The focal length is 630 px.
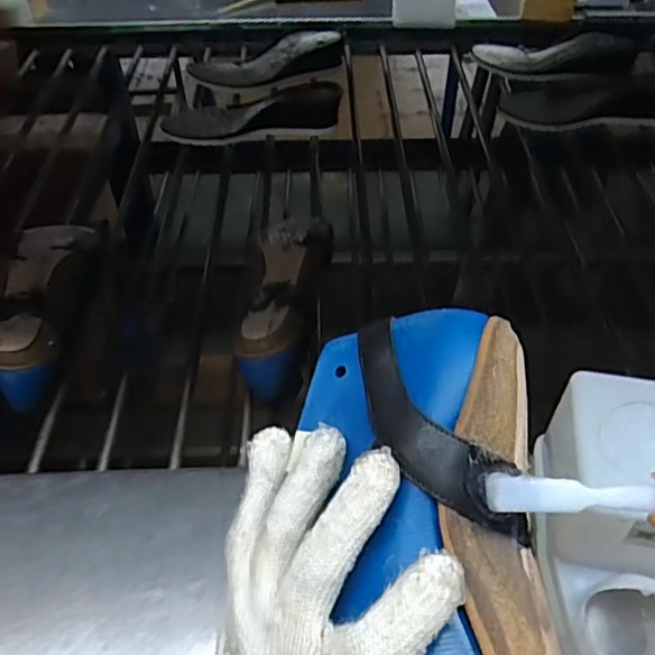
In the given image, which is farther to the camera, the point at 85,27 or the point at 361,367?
the point at 85,27

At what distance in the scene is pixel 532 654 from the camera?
0.23 metres

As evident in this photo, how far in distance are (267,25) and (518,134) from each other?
1.776ft

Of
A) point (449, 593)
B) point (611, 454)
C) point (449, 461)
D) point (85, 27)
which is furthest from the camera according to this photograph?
point (85, 27)

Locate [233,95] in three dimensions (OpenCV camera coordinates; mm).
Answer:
(-159, -394, 1064)

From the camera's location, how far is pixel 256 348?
57.7 centimetres

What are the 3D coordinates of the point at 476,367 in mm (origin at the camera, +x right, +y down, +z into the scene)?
(62, 17, 260)

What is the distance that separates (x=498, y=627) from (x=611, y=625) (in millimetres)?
228

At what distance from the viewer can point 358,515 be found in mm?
241

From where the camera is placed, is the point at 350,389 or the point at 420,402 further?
the point at 350,389

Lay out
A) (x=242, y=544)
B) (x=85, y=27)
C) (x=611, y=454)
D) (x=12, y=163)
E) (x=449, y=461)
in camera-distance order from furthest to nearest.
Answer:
(x=85, y=27), (x=12, y=163), (x=611, y=454), (x=242, y=544), (x=449, y=461)

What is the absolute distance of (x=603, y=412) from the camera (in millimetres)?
412

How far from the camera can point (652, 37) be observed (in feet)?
3.96

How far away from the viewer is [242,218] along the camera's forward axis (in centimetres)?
117.0

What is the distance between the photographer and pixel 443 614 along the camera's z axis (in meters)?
0.22

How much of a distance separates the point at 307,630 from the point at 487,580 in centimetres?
7.0

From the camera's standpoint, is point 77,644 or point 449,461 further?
point 77,644

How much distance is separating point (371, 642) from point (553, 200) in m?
0.90

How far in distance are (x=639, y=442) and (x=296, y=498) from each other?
25.5 cm

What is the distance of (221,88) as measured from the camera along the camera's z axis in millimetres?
1068

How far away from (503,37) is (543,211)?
0.39m

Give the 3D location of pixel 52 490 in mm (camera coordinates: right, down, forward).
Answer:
(-224, 133, 509)

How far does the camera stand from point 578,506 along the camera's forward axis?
23.9 cm
